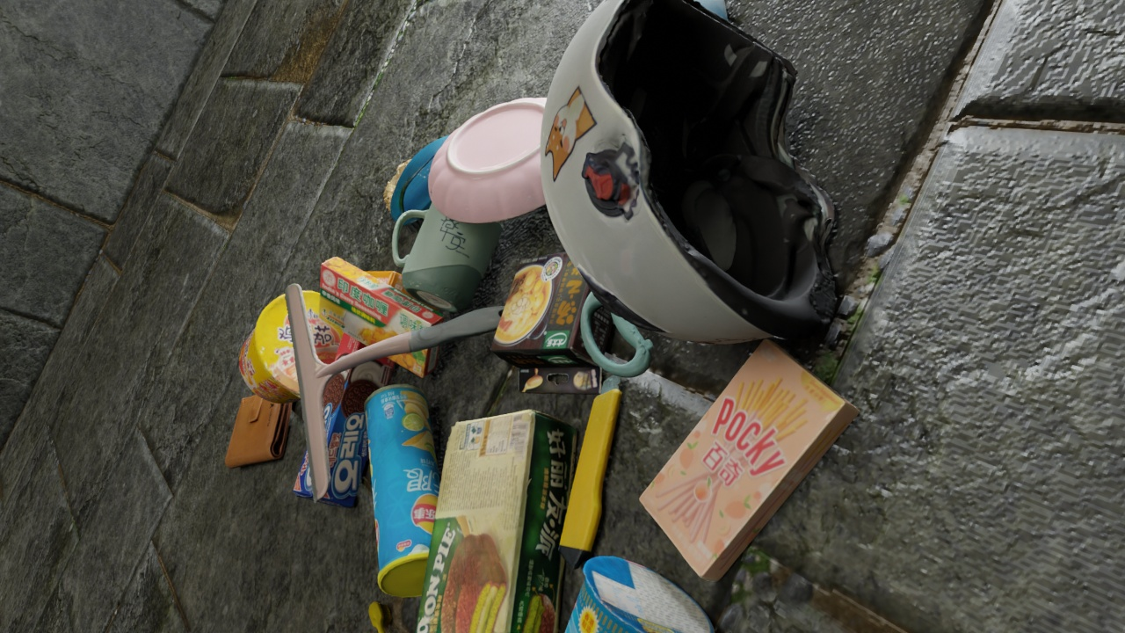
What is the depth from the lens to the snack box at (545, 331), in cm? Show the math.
Edges: (561, 252), (561, 394)
Real size across the line of sight ≈ 13.4 cm
Size in pixels = 394 - 252 = 142 px
Focal length ≈ 810 px
Depth = focal length * real size / size in pixels = 810 * 13.4 / 142 = 76.4 cm
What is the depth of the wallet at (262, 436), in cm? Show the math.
Edges: (255, 395), (238, 467)
Real size across the line of sight ≈ 10.5 cm
Size in pixels = sqrt((255 - 238)^2 + (467 - 395)^2) = 74 px
Depth = focal length * real size / size in pixels = 810 * 10.5 / 74 = 114.9 cm
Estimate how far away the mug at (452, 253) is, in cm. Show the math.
Edges: (391, 236), (491, 261)
Real size across the line of sight ≈ 11.3 cm
Size in pixels = sqrt((491 - 391)^2 + (261 - 236)^2) = 103 px
Depth = focal length * real size / size in pixels = 810 * 11.3 / 103 = 88.9 cm
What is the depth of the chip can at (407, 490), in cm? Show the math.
Edges: (396, 384), (412, 598)
Real size across the line of sight ≈ 21.4 cm
Size in pixels = sqrt((412 - 396)^2 + (598 - 384)^2) = 215 px
Depth = focal length * real size / size in pixels = 810 * 21.4 / 215 = 80.6 cm
